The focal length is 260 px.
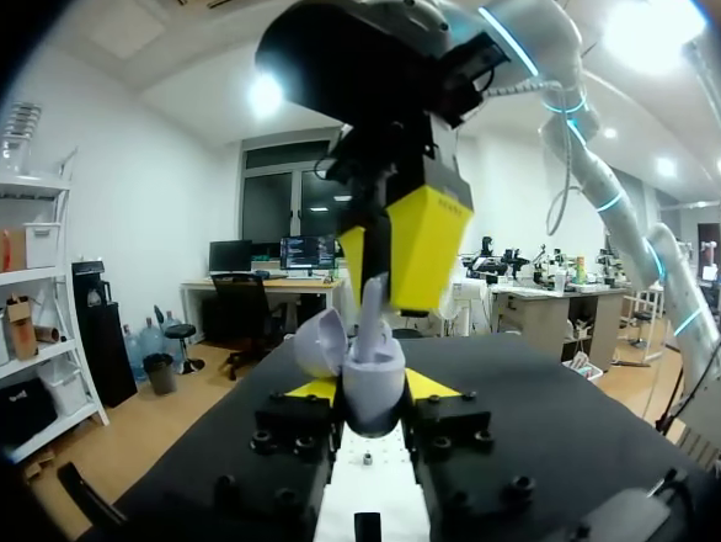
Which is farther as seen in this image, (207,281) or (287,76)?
(207,281)

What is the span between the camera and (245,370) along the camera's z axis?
191.0 centimetres

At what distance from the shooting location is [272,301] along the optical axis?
235.2 centimetres

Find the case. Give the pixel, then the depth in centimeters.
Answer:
(373, 380), 8.8 centimeters

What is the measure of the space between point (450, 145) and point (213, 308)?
3039 millimetres

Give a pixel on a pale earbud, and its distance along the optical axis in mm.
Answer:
(370, 304), 90 mm

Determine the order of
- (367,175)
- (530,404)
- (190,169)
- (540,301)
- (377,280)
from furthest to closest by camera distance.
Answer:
(190,169), (540,301), (530,404), (367,175), (377,280)

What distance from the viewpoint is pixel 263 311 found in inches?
70.00

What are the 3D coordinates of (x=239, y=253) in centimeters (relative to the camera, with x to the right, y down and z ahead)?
(-131.7, -19.5, 259.4)

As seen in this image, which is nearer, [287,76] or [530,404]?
[287,76]

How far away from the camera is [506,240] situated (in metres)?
2.480

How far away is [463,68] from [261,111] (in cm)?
284.6

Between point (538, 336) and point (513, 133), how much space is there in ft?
7.923

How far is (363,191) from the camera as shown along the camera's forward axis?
13.0 centimetres

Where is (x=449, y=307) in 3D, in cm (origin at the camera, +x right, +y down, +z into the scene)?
(44.1, 18.0, 122.4)

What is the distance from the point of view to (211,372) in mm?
1817

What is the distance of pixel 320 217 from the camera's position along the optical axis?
3.013 m

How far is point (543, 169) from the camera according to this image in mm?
2338

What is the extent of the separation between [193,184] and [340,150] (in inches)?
119.04
